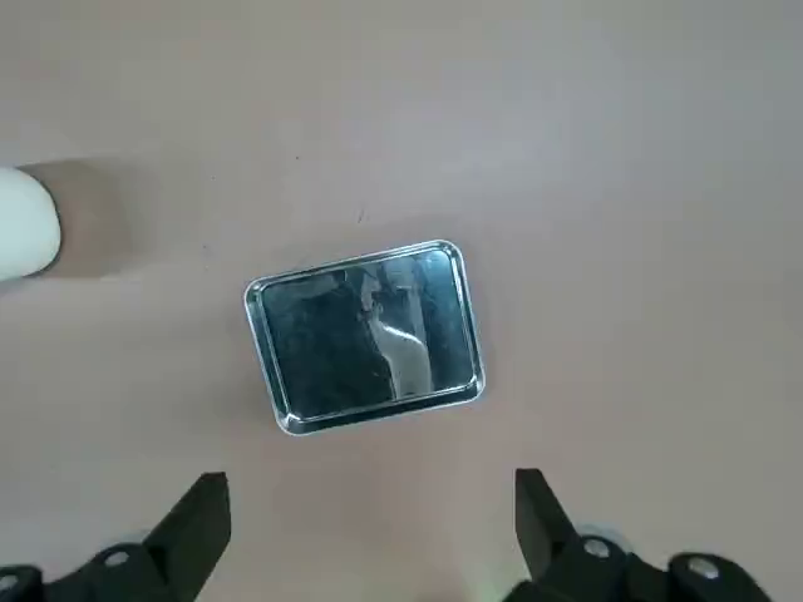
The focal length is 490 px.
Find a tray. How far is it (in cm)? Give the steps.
Location: (364, 337)
Edges: (260, 359), (474, 316)
Apparent size = √((474 − 260)² + (359 − 316)²) = 218 px
Actual size ≈ 26.9 cm
Distance from the camera = focal length × actual size ÷ apparent size = 490 × 26.9 ÷ 218 = 60.5 cm
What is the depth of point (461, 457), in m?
0.63
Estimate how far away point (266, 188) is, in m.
0.58
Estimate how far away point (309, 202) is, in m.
0.58
